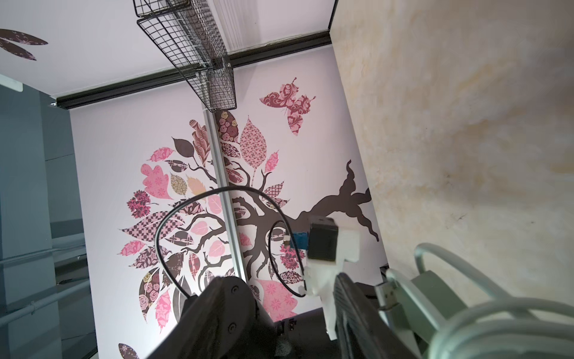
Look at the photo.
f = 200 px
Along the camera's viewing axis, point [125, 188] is 68 cm out.
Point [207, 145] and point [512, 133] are 68 cm apart.
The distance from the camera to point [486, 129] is 23 cm.
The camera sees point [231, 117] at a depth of 70 cm.
